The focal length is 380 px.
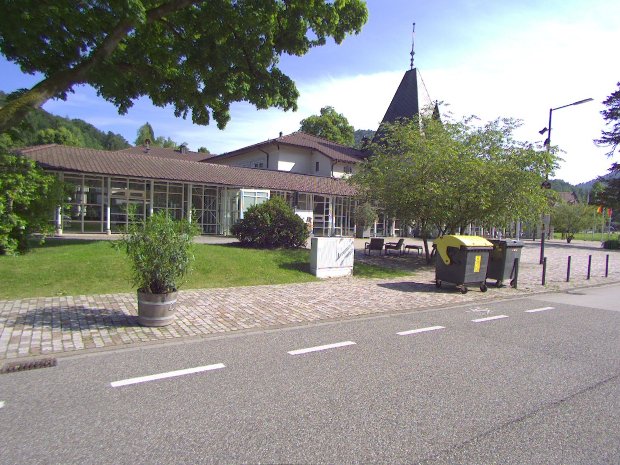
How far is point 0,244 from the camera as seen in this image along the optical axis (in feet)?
31.6

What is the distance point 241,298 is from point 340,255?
470 cm

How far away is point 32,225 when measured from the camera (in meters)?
9.87

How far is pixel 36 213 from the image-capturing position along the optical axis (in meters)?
10.0

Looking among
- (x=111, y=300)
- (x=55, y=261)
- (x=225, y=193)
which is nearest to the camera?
(x=111, y=300)

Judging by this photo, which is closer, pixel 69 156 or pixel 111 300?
pixel 111 300

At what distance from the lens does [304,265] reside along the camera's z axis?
11.5 metres

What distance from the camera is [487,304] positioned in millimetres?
8671

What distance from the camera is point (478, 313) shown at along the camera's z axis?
7.69 metres

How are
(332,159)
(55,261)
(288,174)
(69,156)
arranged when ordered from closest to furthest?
(55,261)
(69,156)
(288,174)
(332,159)

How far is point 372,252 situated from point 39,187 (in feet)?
43.2

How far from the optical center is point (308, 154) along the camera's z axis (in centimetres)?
3880

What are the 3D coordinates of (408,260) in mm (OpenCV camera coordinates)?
(4033, 1088, 15932)

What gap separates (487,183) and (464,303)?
7.56m

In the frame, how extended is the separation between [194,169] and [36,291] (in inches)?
747

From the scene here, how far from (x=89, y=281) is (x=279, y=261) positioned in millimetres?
5153

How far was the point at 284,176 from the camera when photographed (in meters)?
30.6

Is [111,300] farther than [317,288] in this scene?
No

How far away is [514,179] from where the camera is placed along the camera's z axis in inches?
612

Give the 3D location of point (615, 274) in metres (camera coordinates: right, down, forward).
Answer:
(12.26, 1.63, 16.09)

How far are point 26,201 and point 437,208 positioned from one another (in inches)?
504

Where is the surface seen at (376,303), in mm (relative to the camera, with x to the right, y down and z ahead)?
(1378, 1417, 7997)

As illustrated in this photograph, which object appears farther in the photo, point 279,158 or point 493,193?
point 279,158
